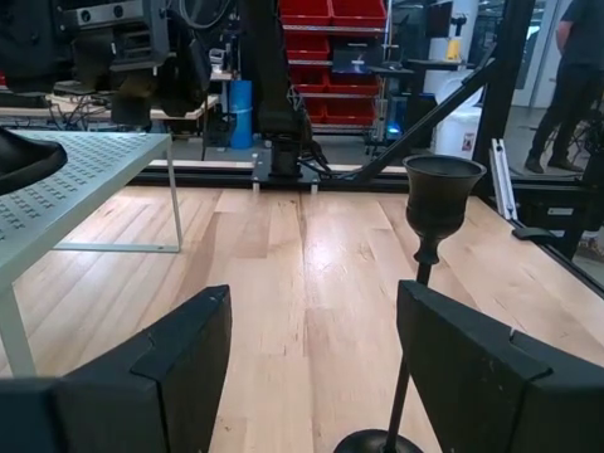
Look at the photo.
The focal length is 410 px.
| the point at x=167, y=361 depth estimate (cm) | 6.3 |
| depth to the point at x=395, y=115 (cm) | 422.5 |
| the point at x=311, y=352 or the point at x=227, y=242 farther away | point at x=227, y=242 |
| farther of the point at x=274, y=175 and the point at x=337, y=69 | point at x=337, y=69 |
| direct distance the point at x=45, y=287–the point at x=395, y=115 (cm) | 417.1 |
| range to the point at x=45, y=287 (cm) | 42.4 |
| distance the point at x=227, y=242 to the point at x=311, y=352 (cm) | 23.7 |
